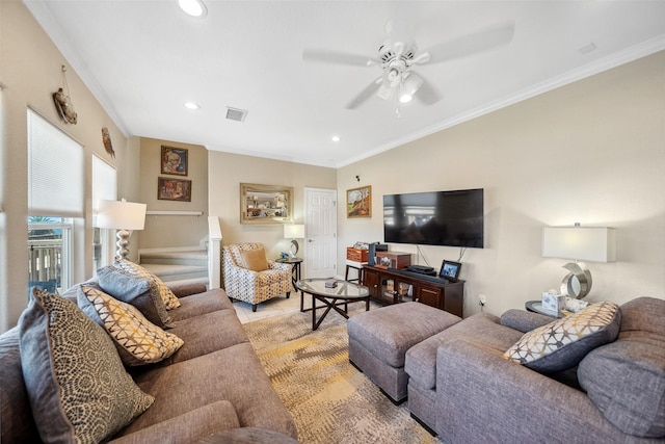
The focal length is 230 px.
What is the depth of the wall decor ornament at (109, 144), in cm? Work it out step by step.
Edge pixels: (103, 127), (112, 157)
Actual size ≈ 36.5 cm
Size in the image = √((112 − 103)² + (157 − 127)²) = 31 px
Depth = focal length × actual size ÷ size in the image = 230 × 36.5 ÷ 31 = 270.8 cm
